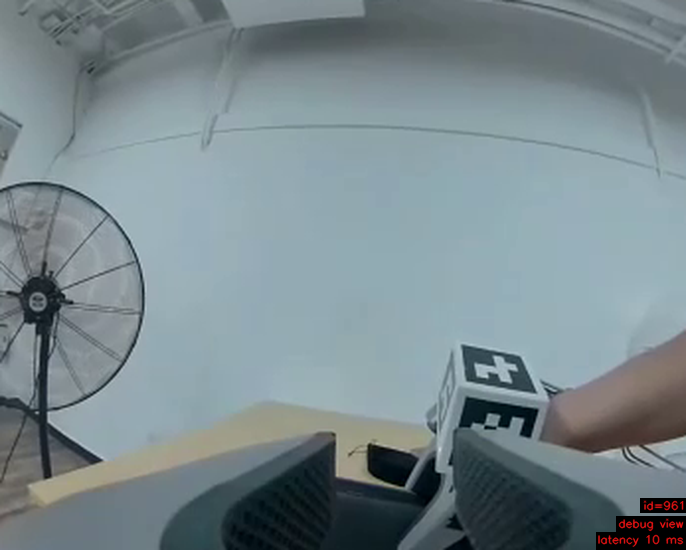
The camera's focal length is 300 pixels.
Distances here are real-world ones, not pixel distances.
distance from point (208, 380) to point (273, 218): 90 centimetres
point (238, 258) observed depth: 156 centimetres
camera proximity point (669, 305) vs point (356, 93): point (669, 305)
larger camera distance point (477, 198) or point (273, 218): point (273, 218)
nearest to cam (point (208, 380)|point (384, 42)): point (208, 380)
